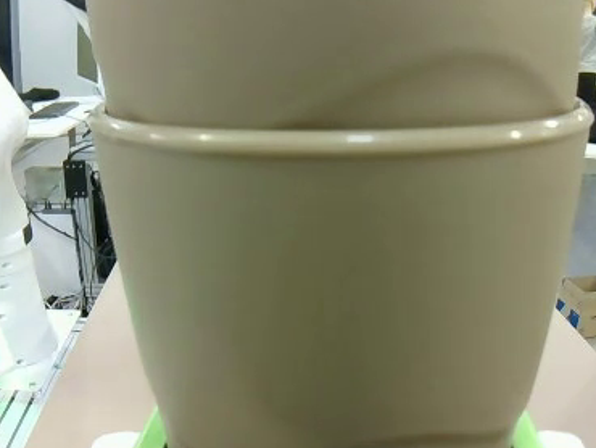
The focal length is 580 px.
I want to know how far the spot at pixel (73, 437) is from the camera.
Maybe 476mm.
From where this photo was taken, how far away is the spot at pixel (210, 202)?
Somewhere near 67mm.
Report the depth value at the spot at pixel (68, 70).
The camera is 3904mm from the spot at pixel (68, 70).
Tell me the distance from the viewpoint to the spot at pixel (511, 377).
Estimated at 82mm.
